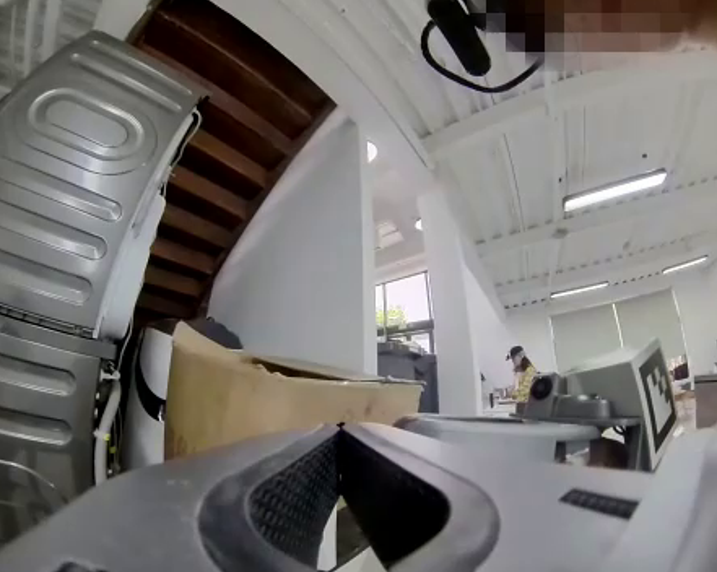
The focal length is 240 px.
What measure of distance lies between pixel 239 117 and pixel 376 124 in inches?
34.47

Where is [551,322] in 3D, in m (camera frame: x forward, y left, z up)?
(5.276, -4.835, -0.859)

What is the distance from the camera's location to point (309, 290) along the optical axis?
124.3cm

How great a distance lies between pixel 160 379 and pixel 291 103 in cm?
173.1

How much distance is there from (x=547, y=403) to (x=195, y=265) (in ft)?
7.110

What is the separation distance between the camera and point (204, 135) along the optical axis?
49.07 inches

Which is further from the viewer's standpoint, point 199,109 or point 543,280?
point 543,280

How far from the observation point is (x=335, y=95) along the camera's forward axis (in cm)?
128.6

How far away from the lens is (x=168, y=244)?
62.05 inches

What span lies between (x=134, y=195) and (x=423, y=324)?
13.781 ft

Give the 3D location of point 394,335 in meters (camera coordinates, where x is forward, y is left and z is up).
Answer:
(4.349, -0.651, -0.892)

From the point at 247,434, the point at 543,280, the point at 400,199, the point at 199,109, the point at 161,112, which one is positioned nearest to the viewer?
the point at 247,434

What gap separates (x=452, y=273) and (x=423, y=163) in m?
0.878

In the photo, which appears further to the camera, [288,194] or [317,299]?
[288,194]

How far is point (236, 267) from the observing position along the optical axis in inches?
74.91

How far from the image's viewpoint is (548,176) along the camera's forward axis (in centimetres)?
205.6

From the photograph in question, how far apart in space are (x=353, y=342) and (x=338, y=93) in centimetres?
143.9

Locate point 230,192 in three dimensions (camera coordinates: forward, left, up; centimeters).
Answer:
(160.0, 92.9, 69.8)

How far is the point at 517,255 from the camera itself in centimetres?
357.2

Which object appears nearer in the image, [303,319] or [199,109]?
[199,109]

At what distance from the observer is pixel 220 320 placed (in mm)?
1822

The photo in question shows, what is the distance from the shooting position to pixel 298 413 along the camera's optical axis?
14.13 inches

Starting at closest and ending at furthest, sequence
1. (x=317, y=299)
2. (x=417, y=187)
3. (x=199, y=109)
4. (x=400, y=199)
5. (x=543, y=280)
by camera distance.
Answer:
(x=199, y=109)
(x=317, y=299)
(x=417, y=187)
(x=400, y=199)
(x=543, y=280)
